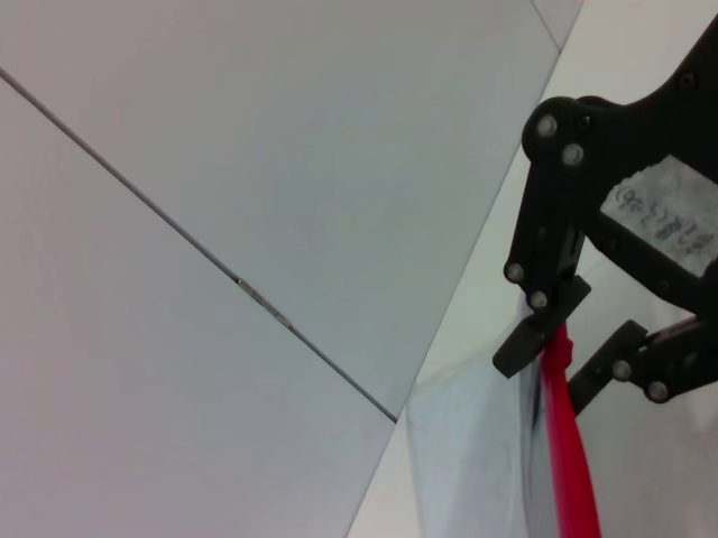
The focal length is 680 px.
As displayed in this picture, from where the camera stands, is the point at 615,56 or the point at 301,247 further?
the point at 615,56

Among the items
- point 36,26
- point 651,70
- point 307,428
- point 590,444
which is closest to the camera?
point 36,26

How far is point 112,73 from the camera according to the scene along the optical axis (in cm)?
34.0

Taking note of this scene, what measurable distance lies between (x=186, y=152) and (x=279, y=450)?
0.586 ft

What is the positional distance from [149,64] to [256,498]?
0.799 feet

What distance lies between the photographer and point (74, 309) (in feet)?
1.060

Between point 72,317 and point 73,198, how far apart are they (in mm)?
56

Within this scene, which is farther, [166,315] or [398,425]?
[398,425]

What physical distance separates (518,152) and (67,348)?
0.413 meters

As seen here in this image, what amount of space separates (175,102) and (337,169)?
0.118 m

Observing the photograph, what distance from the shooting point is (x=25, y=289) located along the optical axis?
309mm

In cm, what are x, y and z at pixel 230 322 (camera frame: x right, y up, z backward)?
(-6.8, -2.8, -38.2)

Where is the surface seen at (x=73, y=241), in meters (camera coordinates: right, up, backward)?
(-0.131, 0.014, -0.324)

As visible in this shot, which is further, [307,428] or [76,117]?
[307,428]

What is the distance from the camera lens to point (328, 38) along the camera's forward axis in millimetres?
443

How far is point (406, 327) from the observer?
485 mm

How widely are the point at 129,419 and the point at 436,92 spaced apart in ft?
1.075

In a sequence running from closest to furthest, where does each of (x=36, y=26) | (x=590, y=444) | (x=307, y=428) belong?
(x=36, y=26) < (x=590, y=444) < (x=307, y=428)

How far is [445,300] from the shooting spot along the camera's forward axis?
0.518 m

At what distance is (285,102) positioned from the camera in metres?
0.416

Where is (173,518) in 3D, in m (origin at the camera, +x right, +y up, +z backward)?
(-0.091, -0.127, -0.354)

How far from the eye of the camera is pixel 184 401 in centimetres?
36.1

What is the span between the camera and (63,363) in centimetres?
31.9
